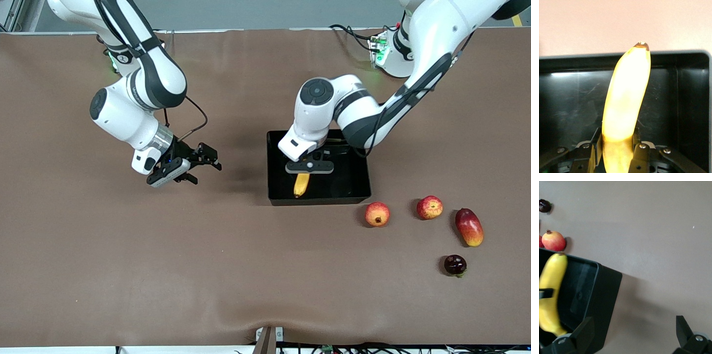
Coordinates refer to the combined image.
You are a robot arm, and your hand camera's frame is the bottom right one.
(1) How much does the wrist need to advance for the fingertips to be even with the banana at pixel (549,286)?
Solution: Close to 20.3 cm.
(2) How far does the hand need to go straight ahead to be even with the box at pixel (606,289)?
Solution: I'd say 17.1 cm.
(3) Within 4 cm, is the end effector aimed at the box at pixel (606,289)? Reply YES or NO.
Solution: NO.
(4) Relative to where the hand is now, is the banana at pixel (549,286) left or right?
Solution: Looks like left.
